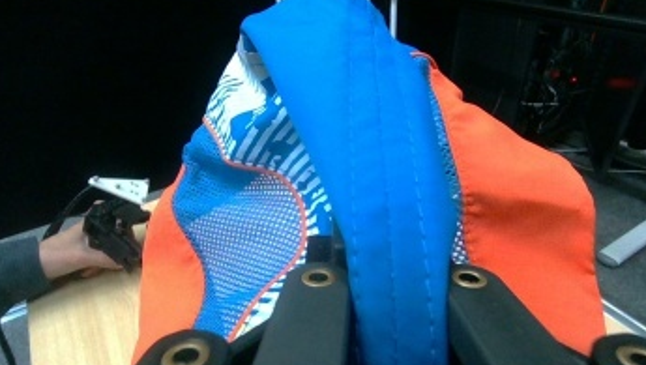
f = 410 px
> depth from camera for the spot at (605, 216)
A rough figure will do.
Roughly 156 cm
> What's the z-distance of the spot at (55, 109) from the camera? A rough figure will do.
Roughly 110 cm
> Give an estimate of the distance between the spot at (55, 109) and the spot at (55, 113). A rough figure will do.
Roughly 1 cm
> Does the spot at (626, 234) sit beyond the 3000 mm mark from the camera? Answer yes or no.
No
